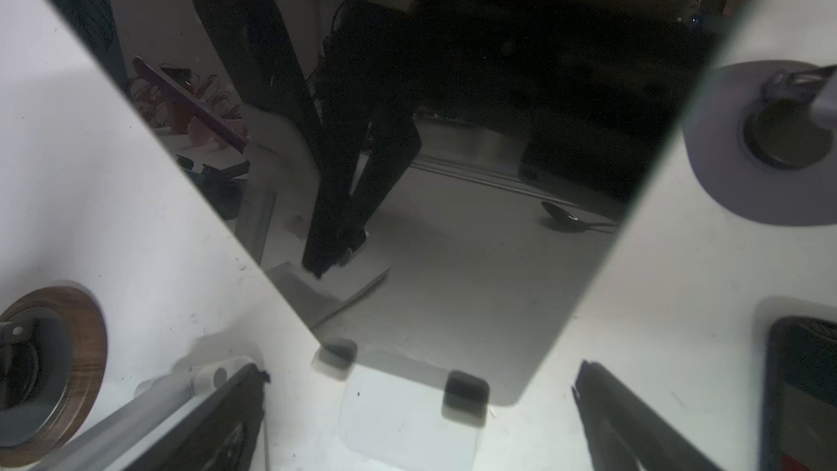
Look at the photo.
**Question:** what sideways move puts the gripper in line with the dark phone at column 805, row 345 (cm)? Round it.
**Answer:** 16 cm right

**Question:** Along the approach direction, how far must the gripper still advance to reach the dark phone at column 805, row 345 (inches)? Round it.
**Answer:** 1 in

